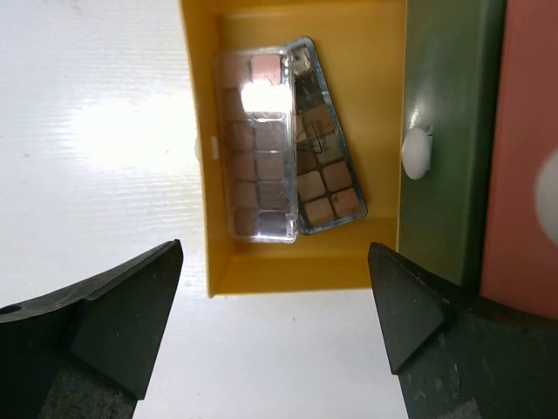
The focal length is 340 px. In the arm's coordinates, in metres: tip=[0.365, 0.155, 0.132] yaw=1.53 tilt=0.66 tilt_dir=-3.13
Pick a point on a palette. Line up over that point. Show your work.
Palette: pixel (255, 78)
Where the gripper would land: (285, 204)
Offset right in the image ≈ -0.018 m
Offset up in the image ≈ 0.085 m
Image right, in the arm's axes = (cos(yaw), sin(yaw)) = (cos(1.53), sin(1.53)) = (0.041, 0.999)
Image up, in the arm's axes = (-sin(yaw), cos(yaw)) = (-0.999, 0.041)
Move = offset right × image right + offset up × image up = -0.018 × (0.041, 0.999) + 0.085 × (-0.999, 0.041) = (-0.086, -0.014) m
Goal = tip + move = (0.365, 0.155) + (-0.086, -0.014) = (0.279, 0.141) m
Length of the move = √((-0.086)² + (-0.014)²) = 0.087 m
Lined up already (within 0.02 m)? 0.087 ≥ 0.02, so no
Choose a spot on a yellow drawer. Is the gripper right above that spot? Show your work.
Yellow drawer: pixel (357, 35)
Where the gripper would land: (285, 204)
Offset right in the image ≈ 0.049 m
Offset up in the image ≈ 0.116 m
Image right, in the arm's axes = (cos(yaw), sin(yaw)) = (cos(1.53), sin(1.53)) = (0.041, 0.999)
Image up, in the arm's axes = (-sin(yaw), cos(yaw)) = (-0.999, 0.041)
Move = offset right × image right + offset up × image up = 0.049 × (0.041, 0.999) + 0.116 × (-0.999, 0.041) = (-0.114, 0.054) m
Goal = tip + move = (0.365, 0.155) + (-0.114, 0.054) = (0.251, 0.209) m
Length of the move = √((-0.114)² + 0.054²) = 0.126 m
Lined up (within 0.02 m)? 0.126 ≥ 0.02, so no
